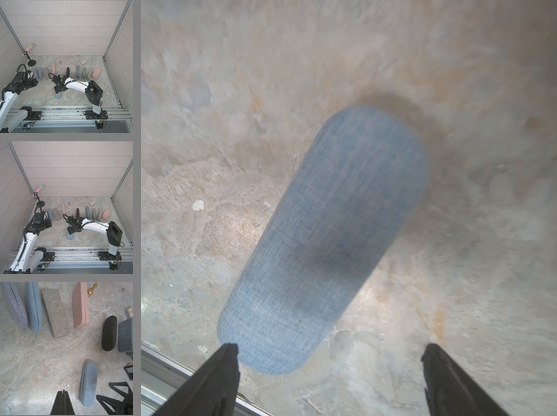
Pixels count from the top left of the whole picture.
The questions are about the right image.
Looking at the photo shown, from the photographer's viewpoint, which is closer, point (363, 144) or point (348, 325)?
point (363, 144)

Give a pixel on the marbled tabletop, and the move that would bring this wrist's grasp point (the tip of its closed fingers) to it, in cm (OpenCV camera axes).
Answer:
[150, 144], offset (-13.1, -9.6, 6.0)

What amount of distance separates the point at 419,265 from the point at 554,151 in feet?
0.309

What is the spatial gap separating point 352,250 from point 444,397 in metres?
0.065

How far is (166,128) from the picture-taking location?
15.1 centimetres

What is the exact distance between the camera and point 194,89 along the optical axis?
14.5cm

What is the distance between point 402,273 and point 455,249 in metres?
0.036

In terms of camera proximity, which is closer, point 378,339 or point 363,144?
point 363,144

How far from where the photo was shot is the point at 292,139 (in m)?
0.147

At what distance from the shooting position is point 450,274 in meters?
0.156

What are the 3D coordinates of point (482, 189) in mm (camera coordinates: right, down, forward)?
(78, -10, 146)

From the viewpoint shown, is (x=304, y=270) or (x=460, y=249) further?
(x=460, y=249)

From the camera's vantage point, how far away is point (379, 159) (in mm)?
117

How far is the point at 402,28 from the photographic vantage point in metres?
0.135

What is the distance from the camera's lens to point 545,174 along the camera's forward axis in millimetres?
143

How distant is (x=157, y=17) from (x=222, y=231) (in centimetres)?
13.1

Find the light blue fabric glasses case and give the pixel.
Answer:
[322, 233]

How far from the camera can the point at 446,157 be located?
14.4cm

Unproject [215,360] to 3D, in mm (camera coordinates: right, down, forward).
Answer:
(-47, 50, 77)
